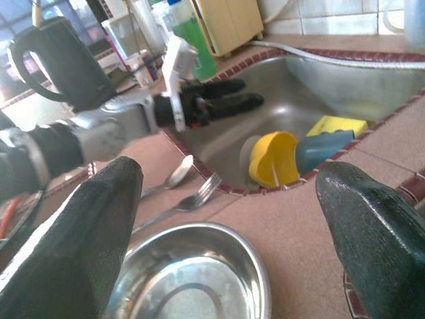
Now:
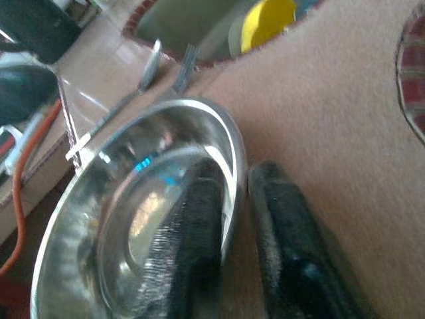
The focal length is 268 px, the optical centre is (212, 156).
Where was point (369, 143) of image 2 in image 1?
[321, 301]
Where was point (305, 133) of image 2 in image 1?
[284, 278]
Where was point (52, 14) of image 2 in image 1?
[98, 79]
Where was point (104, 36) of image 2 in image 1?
hidden
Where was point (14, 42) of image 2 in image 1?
[59, 93]
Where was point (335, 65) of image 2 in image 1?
[311, 232]
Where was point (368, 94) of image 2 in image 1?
[326, 264]
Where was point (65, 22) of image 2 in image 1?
[107, 88]
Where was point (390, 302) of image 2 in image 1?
out of view
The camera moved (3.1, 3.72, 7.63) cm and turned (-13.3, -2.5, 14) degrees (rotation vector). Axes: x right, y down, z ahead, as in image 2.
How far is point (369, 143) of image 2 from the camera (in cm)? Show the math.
Match in image 1: (321, 301)
Lens distortion: small
Corrected for the turn = (321, 301) rotated by (13.3, 2.5, -14) degrees = (348, 202)
Parallax in y = 202 − 143 = 59 px
Pixels from centre = 202 − 156 = 46 px
Depth = (focal length × move down − pixels from centre × move ahead) ÷ parallax = (268 × 3.72 − 46 × 7.63) ÷ 59 = (996.96 − 350.98) ÷ 59 = 645.98 ÷ 59 = 10.9 cm
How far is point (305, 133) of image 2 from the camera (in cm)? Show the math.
Match in image 1: (284, 278)
Lens distortion: small
Corrected for the turn = (284, 278) rotated by (13.3, 2.5, -14) degrees = (310, 190)
Parallax in y = 190 − 133 = 57 px
Pixels from centre = 190 − 156 = 34 px
Depth = (focal length × move down − pixels from centre × move ahead) ÷ parallax = (268 × 3.72 − 34 × 7.63) ÷ 57 = (996.96 − 259.42) ÷ 57 = 737.54 ÷ 57 = 12.9 cm
